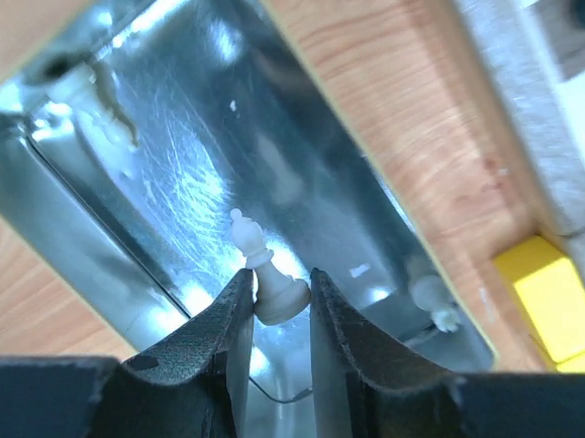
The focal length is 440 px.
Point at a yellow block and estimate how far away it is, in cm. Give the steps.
Pixel: (539, 270)
Edges: (522, 242), (581, 353)
Span in pixels = √((581 − 522)² + (353 − 242)²) = 126 px
Actual span ≈ 5.6 cm
Depth = focal length × actual span / span in pixels = 440 × 5.6 / 126 = 19.6 cm
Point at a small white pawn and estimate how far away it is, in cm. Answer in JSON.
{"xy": [283, 296], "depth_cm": 14.1}
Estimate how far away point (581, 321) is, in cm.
19.2
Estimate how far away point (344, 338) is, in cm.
8.8
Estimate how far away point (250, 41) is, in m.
0.173
